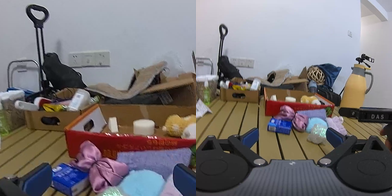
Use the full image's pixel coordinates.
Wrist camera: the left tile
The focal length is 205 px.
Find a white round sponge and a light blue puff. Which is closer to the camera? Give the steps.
White round sponge: pixel (142, 127), depth ≈ 55.0 cm
Light blue puff: pixel (142, 190), depth ≈ 29.4 cm
Depths: 29.4 < 55.0
Answer: light blue puff
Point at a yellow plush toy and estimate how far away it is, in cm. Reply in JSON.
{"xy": [184, 126], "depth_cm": 50.0}
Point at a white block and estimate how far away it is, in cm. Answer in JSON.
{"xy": [112, 124], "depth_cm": 59.6}
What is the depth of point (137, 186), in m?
0.302
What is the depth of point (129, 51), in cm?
109.3
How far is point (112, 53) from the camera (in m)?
1.121
